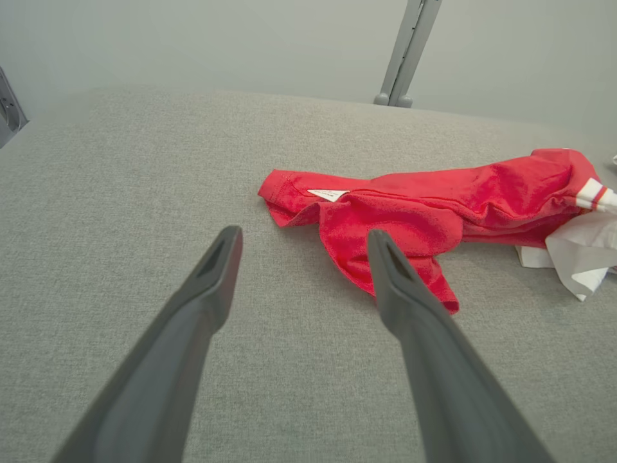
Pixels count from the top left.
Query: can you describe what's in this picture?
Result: two blurry dark gripper fingers reach over a grey textured surface, with a crumpled red piece of fabric and some white material lying at the right and a pale wall behind.
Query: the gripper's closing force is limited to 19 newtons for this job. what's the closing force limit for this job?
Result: 19 newtons
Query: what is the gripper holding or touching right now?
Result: it doesn't seem to be holding anything; its fingers are open and look empty.
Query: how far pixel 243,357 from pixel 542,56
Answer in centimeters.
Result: 105.4
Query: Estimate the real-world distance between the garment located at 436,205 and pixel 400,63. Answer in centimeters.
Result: 71.4
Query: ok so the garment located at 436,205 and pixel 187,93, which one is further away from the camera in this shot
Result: pixel 187,93
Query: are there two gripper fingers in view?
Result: yes, there are two
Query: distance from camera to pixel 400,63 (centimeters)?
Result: 81.0
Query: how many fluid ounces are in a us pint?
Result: 16 us fluid ounces
